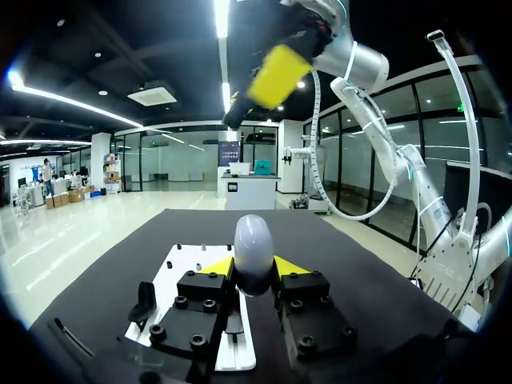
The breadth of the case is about 26 mm.
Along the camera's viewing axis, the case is 96 mm out.
